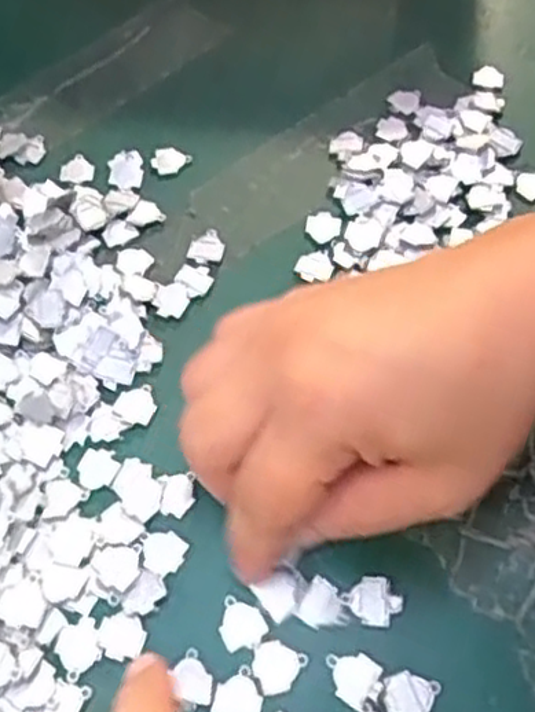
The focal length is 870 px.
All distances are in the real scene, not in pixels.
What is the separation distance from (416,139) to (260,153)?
0.223 ft

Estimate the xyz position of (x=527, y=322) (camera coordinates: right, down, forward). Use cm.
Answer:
(7.0, -1.0, 23.7)

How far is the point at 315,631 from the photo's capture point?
276mm

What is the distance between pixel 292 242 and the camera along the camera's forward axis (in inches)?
13.67

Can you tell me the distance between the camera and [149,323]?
327 millimetres

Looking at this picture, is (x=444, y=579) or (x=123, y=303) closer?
(x=444, y=579)

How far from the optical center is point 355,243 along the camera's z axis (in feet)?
1.126

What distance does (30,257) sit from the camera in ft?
1.078

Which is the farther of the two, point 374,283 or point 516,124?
point 516,124

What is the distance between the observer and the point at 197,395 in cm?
26.8

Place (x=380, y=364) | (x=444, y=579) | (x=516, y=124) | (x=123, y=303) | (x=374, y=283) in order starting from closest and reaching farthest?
(x=380, y=364)
(x=374, y=283)
(x=444, y=579)
(x=123, y=303)
(x=516, y=124)

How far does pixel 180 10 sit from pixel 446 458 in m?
0.282

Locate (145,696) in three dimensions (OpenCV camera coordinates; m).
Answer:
(-0.032, 0.087, 0.237)

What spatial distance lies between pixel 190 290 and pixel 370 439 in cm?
12.7

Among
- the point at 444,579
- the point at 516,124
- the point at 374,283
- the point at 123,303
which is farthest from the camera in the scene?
the point at 516,124

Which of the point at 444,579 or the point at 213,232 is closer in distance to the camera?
the point at 444,579

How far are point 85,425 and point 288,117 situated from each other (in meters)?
0.168

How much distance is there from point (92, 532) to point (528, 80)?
27.5 cm

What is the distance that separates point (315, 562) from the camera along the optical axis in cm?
28.5

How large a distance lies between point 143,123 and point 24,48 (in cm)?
8.4

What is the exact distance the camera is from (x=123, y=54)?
0.401 meters

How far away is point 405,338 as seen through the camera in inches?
9.14

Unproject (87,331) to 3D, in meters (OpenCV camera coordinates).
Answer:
(-0.066, -0.009, 0.319)
